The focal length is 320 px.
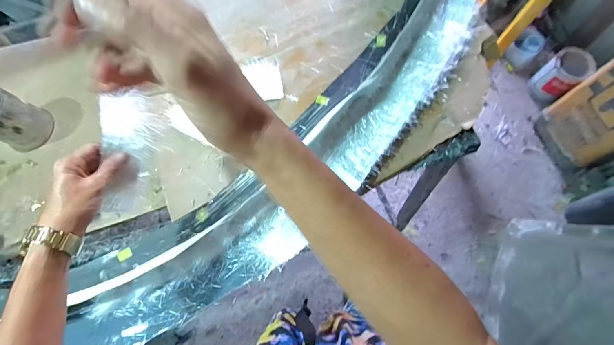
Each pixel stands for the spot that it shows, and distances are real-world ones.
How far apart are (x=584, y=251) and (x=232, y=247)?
1.06 meters

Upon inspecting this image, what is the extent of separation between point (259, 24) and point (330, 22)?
178 mm

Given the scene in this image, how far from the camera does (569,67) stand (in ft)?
4.82

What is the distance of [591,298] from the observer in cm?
93.6

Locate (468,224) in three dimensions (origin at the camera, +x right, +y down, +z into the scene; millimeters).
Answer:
(700, 224, 1397)

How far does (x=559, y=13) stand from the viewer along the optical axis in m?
1.68

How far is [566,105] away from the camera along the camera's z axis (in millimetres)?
1338

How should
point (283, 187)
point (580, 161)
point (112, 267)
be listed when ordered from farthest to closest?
point (580, 161), point (112, 267), point (283, 187)

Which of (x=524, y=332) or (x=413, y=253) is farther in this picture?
(x=524, y=332)

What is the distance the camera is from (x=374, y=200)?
4.150 ft

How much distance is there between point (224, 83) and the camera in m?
0.18

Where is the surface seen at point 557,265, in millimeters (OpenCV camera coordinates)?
(802, 299, 1030)

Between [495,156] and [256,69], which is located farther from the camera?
[495,156]

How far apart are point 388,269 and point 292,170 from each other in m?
0.10

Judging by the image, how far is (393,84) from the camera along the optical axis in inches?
26.60

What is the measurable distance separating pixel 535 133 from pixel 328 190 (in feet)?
5.54

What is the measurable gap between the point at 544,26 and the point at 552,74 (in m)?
0.51

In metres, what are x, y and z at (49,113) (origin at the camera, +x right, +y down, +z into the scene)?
(-0.620, -0.142, 0.774)

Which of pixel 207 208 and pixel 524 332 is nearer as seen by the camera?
pixel 207 208

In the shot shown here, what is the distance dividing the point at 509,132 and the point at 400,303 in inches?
62.71

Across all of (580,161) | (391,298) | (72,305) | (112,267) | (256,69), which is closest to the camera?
(391,298)

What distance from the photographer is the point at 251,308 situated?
4.284 feet

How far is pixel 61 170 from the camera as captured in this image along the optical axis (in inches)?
14.72
